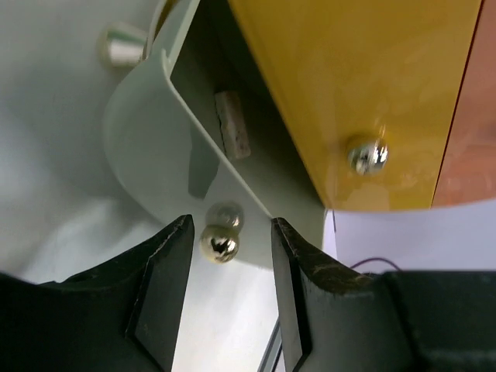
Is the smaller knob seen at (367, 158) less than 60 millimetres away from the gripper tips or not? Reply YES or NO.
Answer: NO
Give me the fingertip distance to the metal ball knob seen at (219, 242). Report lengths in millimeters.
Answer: 15 millimetres
